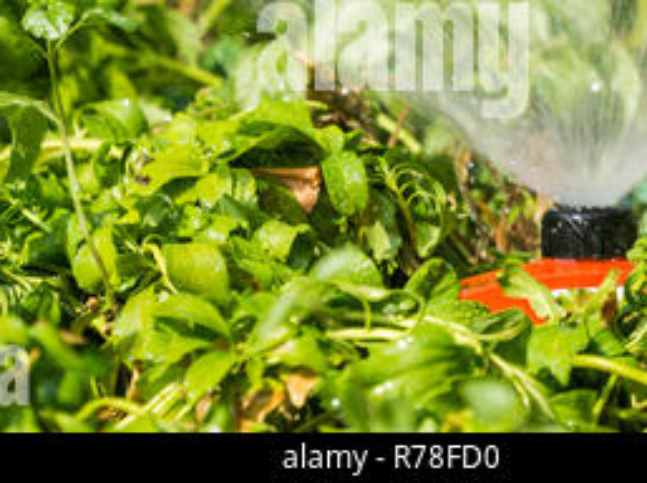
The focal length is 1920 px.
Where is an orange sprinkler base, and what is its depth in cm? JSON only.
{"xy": [547, 277], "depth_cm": 64.2}
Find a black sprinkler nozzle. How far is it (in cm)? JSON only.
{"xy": [587, 232], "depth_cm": 66.4}
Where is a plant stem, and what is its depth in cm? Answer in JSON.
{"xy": [74, 177], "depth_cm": 57.5}
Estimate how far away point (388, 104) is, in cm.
78.8
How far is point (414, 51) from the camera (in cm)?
76.7
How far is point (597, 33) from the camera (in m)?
0.746
